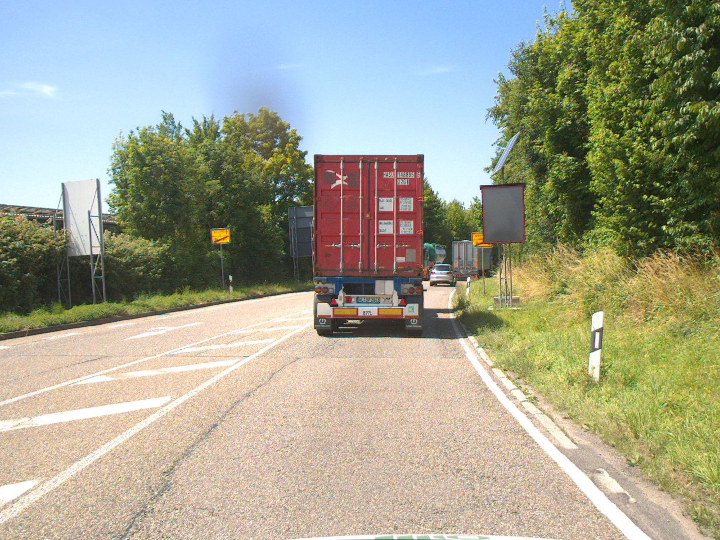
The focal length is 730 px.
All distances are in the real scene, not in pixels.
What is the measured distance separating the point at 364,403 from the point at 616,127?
10.6m

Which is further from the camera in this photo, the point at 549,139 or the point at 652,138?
the point at 549,139

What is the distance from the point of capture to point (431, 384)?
9368 millimetres

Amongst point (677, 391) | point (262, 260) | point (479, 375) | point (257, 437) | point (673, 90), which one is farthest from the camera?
point (262, 260)

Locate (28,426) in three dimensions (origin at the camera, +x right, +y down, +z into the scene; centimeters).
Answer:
(-310, 140, 697)

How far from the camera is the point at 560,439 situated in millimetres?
6506

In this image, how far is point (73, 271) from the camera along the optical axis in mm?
26147

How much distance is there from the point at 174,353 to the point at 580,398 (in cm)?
762

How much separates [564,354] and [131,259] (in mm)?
21245

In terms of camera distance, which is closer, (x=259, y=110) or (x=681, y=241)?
(x=681, y=241)

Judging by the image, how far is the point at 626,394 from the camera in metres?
7.53

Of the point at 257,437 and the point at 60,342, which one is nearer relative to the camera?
the point at 257,437

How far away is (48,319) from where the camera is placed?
17.9 metres

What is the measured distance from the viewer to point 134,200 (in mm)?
32921

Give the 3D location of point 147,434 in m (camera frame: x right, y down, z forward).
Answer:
(-1.90, 1.40, 6.60)

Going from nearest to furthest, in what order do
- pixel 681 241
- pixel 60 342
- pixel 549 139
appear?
1. pixel 681 241
2. pixel 60 342
3. pixel 549 139

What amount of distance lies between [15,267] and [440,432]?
1920 centimetres

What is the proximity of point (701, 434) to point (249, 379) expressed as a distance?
19.4 feet

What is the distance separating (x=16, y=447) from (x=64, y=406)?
69.4 inches

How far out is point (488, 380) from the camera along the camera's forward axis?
9774 millimetres

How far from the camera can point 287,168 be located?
5640cm

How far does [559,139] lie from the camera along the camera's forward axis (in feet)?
80.9

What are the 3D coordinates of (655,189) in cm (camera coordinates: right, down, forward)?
(620, -161, 1499)
